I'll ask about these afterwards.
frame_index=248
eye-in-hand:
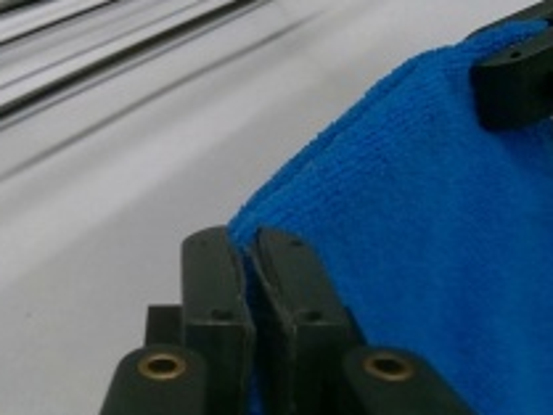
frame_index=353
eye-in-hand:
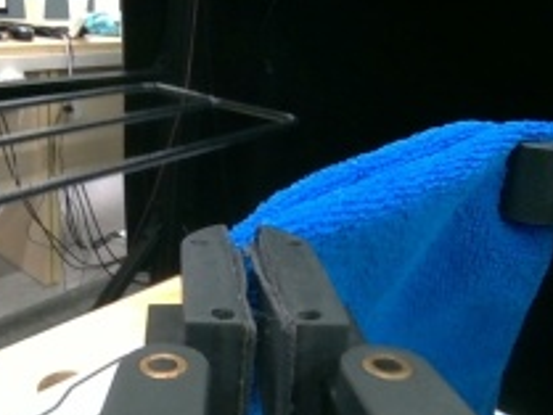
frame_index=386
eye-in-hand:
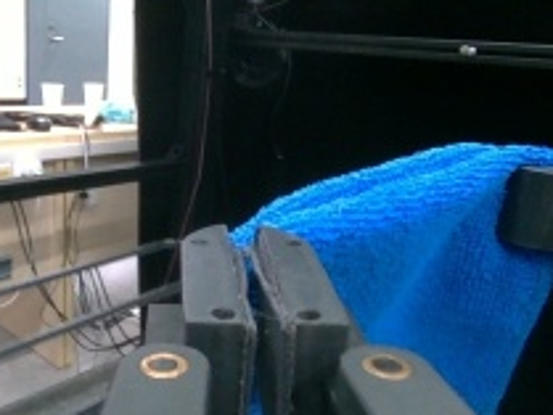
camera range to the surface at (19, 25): 1646 mm
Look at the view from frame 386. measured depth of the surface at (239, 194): 1592 mm
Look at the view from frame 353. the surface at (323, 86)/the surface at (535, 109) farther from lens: the surface at (323, 86)
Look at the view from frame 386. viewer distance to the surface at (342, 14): 1349 mm
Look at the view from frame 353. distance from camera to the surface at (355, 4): 1323 mm
